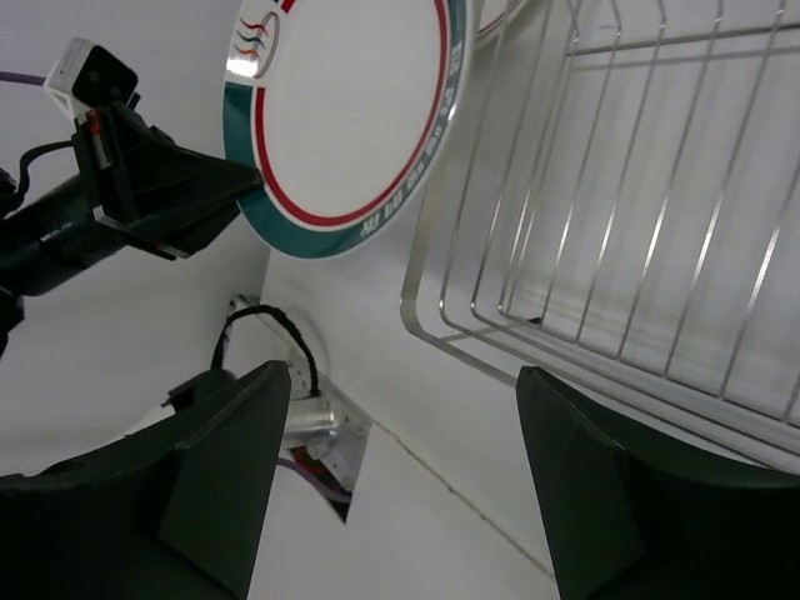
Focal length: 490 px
For the fingertips to be even with the white plate at (x=343, y=88), the arm must advance one hundred ninety-seven millimetres.
Measured left/right from the fingertips, the white plate at (x=343, y=88) sits thirty-three millimetres to the left.
